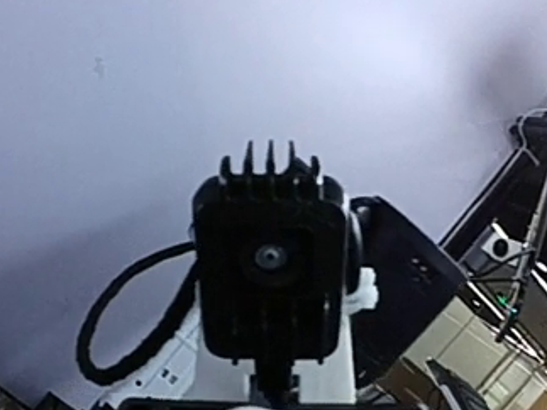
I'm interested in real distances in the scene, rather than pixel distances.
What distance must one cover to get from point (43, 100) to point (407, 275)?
597mm

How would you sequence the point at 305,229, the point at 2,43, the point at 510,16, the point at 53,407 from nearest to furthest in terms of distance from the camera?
the point at 305,229 < the point at 2,43 < the point at 53,407 < the point at 510,16

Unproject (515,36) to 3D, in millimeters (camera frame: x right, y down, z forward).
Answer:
(352, -246, 773)

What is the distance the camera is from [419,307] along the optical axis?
0.739ft

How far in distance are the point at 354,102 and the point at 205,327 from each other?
0.630 meters

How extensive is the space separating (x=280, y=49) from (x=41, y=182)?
1.140 feet

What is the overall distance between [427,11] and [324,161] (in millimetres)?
254

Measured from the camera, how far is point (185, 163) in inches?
28.55

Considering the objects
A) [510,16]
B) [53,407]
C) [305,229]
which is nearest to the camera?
[305,229]

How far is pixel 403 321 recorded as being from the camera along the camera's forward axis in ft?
0.741

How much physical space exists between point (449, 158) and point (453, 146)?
1.7 centimetres

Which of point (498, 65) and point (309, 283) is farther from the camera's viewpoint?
point (498, 65)

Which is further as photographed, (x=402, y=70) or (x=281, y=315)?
(x=402, y=70)

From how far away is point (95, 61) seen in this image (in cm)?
69.0

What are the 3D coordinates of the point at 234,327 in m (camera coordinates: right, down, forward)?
(-0.010, 0.033, 0.155)

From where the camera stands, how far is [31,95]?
2.237 ft

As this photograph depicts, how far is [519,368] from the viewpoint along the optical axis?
192.76 inches

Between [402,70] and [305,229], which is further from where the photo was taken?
[402,70]

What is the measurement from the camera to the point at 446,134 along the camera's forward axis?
2.553 ft

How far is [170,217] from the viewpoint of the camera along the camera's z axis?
732 millimetres

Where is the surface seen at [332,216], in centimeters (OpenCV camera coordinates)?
(1.4, 0.3, 13.6)

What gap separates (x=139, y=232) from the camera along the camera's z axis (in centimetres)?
73.0

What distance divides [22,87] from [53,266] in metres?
0.235
